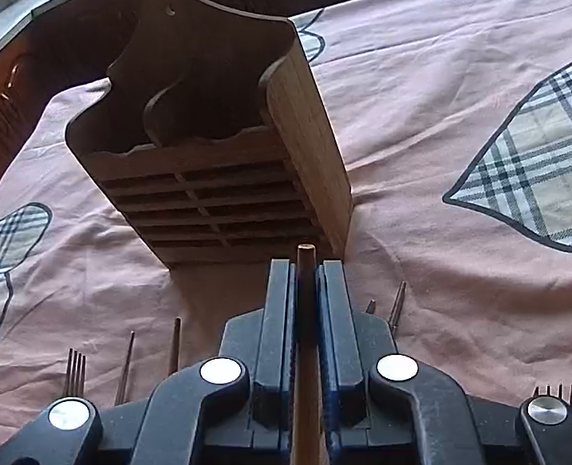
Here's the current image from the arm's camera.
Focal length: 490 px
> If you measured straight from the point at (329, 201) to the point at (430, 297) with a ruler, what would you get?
3.3 in.
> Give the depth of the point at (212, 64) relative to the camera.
11.3 in.
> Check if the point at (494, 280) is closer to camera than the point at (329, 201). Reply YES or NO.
YES.
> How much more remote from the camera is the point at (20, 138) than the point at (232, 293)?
39.4 in.
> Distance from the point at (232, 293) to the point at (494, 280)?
6.6 in.
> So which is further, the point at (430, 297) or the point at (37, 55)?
The point at (37, 55).
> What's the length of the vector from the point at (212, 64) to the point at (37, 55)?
56.8 in.
